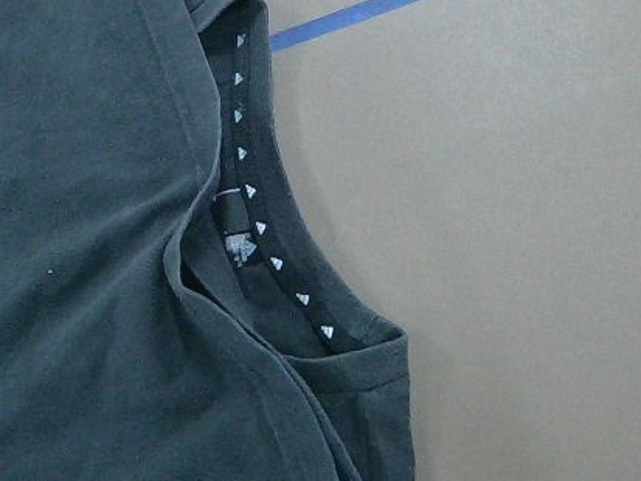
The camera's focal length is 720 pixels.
How far is pixel (269, 453) from where the picture was taken, in m? Roughly is fine.
I'd estimate 0.29 m.
How far is pixel (410, 478) from where the picture was taken, in m? Roughly is fine.
I'd estimate 0.28 m.
How far is pixel (58, 264) from where the picture was taken, in m? Roughly is fine.
I'd estimate 0.33 m.
How far is pixel (441, 294) from where the picture was taken, in m? Roughly is fine.
I'd estimate 0.31 m.
How far is pixel (227, 419) from where the picture was taken, in m? Roughly is fine.
I'd estimate 0.30 m.
How far is pixel (173, 5) from where the picture was taken, in m? Roughly is fine.
I'd estimate 0.35 m.
For the log: distance between pixel (410, 478) and pixel (173, 5), in m? Roughly is fine.
Looks like 0.25 m.
Depth reading at pixel (393, 61), in m? Roughly is fine.
Maybe 0.34 m.
